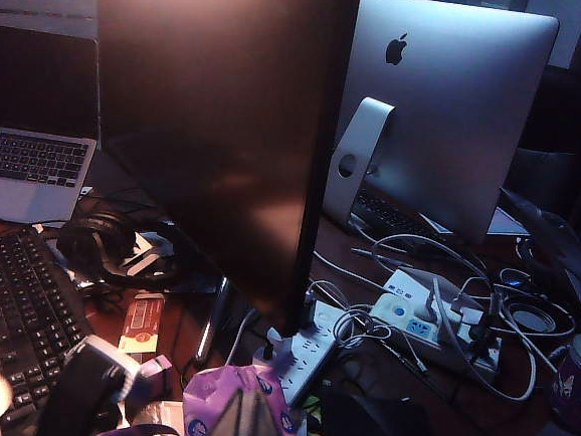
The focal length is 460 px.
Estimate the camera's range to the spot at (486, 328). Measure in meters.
Close to 0.734m.
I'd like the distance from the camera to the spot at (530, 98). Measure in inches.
32.7in.
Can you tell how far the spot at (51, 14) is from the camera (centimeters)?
Looks like 126.0cm.
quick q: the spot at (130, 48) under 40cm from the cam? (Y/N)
N
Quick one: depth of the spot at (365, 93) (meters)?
The camera is 1.134m from the spot at (365, 93).
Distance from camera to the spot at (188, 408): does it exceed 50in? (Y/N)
N
